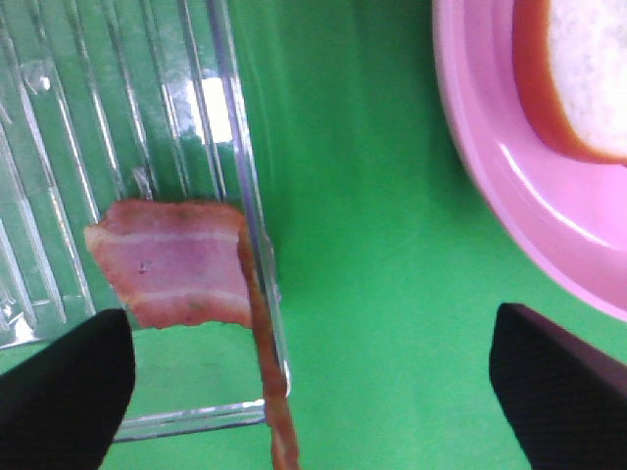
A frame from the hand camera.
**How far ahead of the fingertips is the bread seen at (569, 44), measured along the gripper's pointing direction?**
~0.041 m

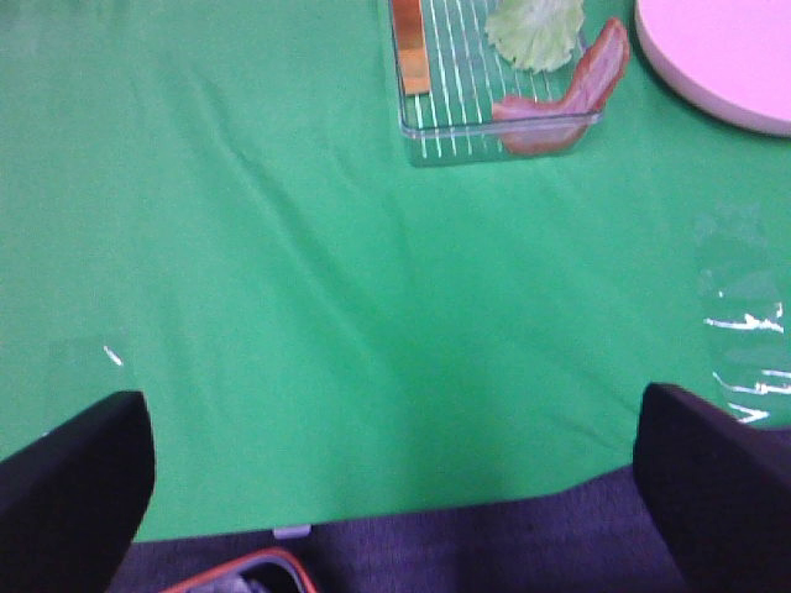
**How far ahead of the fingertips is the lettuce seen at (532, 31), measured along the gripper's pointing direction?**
~0.407 m

